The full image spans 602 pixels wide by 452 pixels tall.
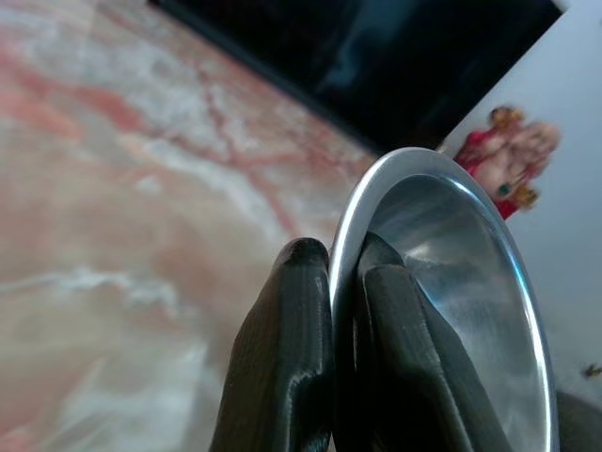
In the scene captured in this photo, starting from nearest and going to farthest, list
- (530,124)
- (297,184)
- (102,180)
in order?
(102,180) < (297,184) < (530,124)

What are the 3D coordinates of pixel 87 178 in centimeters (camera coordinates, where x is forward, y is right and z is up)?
(24.9, -14.3, 3.1)

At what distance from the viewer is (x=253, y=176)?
38.7 cm

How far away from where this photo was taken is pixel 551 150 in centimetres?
120.6

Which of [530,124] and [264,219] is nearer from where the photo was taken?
[264,219]

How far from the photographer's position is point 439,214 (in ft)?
0.516

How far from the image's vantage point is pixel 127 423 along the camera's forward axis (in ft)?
0.525

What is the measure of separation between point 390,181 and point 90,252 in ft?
0.580

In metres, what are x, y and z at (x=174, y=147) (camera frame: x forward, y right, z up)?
(0.340, -0.116, 0.070)

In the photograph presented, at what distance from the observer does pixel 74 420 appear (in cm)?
15.0

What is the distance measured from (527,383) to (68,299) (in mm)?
213

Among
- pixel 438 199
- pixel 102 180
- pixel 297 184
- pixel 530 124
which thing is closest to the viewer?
pixel 438 199

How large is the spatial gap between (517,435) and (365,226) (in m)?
0.122

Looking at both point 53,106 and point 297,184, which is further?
point 297,184

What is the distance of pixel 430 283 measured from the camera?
0.169m

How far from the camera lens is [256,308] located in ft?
0.232

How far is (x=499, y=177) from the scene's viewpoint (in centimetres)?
119.9

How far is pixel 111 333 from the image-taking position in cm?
18.4

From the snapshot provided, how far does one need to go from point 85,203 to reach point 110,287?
0.064 metres

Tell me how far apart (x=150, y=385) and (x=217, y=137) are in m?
0.283

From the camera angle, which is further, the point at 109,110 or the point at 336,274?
the point at 109,110

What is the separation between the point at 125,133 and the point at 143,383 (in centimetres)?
21.5

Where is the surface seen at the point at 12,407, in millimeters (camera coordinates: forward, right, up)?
(142, -110, -68)
